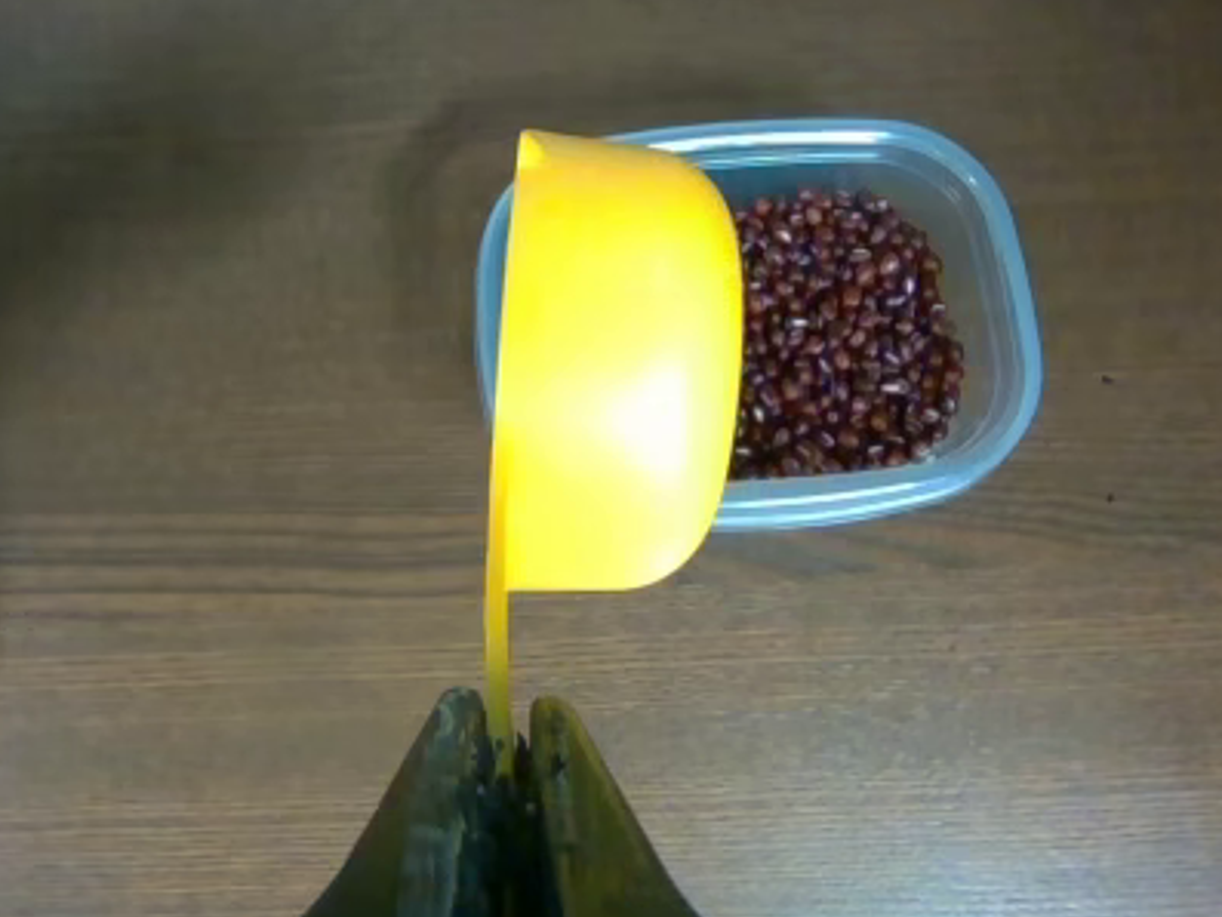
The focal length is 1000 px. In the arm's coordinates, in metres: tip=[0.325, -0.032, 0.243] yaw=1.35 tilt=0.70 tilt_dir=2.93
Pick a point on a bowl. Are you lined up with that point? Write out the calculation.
Bowl: pixel (761, 158)
Spot straight below the gripper: (530, 680)
Offset right in the image ≈ 0.072 m
Offset up in the image ≈ 0.157 m
Image right, in the arm's axes = (cos(yaw), sin(yaw)) = (cos(1.35), sin(1.35)) = (0.219, 0.976)
Image up, in the arm's axes = (-sin(yaw), cos(yaw)) = (-0.976, 0.219)
Move = offset right · image right + offset up · image up = 0.072 · (0.219, 0.976) + 0.157 · (-0.976, 0.219) = (-0.137, 0.105) m
Target = tip + move = (0.325, -0.032) + (-0.137, 0.105) = (0.188, 0.073) m
Length of the move = √((-0.137)² + 0.105²) = 0.173 m
Lined up (within 0.02 m)? 0.173 ≥ 0.02, so no
